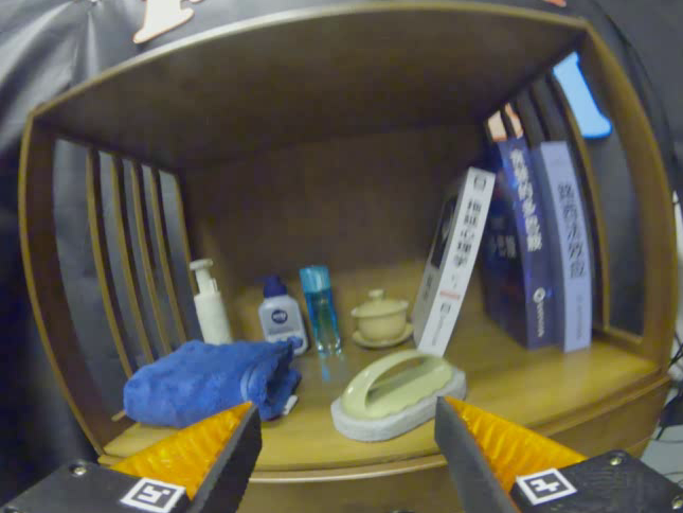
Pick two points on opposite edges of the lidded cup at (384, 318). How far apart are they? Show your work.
True span: about 7.2 cm
Edges: (354, 320), (408, 317)
Span in pixels = sqrt((408 - 354)^2 + (320 - 317)^2) = 54 px
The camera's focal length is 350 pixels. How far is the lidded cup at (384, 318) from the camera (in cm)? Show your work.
Depth = focal length * true span / span in pixels = 350 * 7.2 / 54 = 46.7 cm
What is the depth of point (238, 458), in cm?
10.4
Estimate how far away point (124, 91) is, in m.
0.23
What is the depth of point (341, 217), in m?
0.54
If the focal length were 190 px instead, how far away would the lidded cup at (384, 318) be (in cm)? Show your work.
Depth = focal length * true span / span in pixels = 190 * 7.2 / 54 = 25.3 cm
